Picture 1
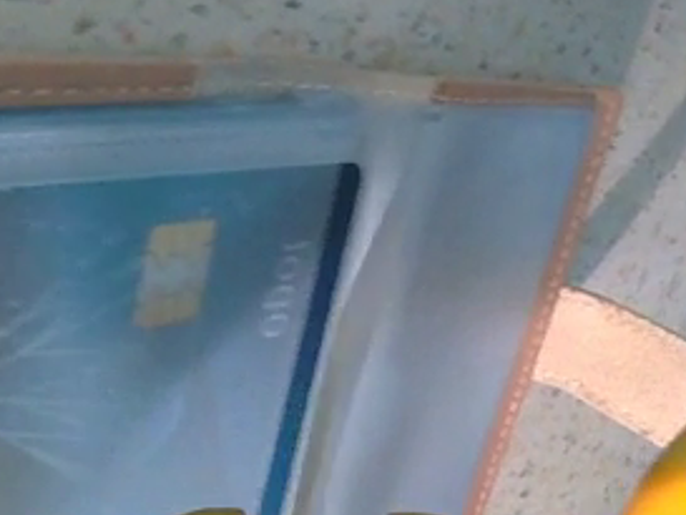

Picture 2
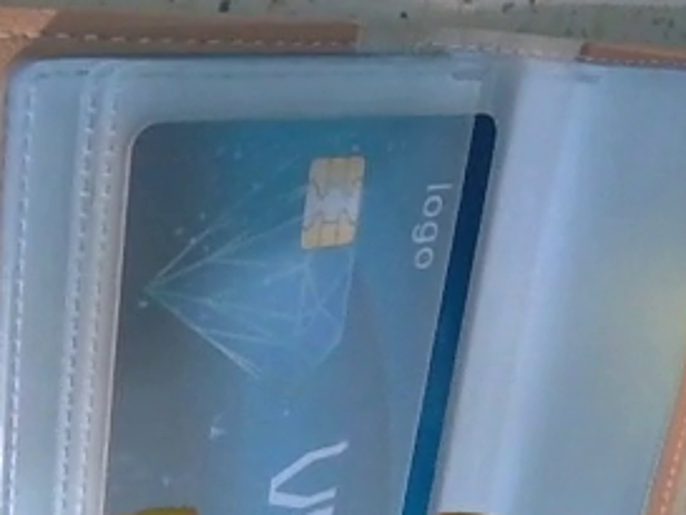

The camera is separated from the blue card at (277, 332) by 4.5 inches.
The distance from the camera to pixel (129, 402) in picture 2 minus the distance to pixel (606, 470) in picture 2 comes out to -3.1 inches.
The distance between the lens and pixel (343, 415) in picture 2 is 5.1 inches.
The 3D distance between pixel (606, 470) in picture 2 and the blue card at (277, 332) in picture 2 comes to 3.7 inches.
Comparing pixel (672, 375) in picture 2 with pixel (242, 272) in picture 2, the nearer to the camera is pixel (242, 272) in picture 2.
